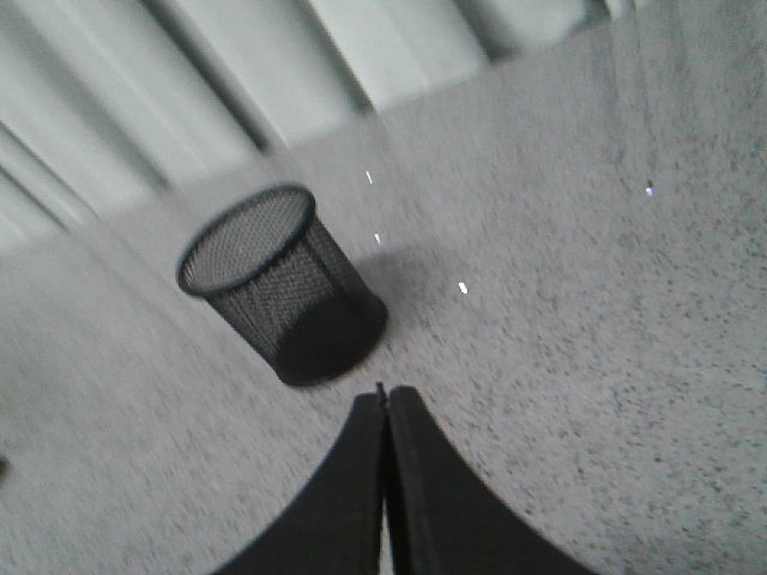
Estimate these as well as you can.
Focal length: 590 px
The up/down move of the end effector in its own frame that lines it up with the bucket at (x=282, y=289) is 4 cm down.
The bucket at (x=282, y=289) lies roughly 20 cm from the fingertips.
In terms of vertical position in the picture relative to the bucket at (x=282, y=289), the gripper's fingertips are further down.
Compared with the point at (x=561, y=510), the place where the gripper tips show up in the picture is higher.
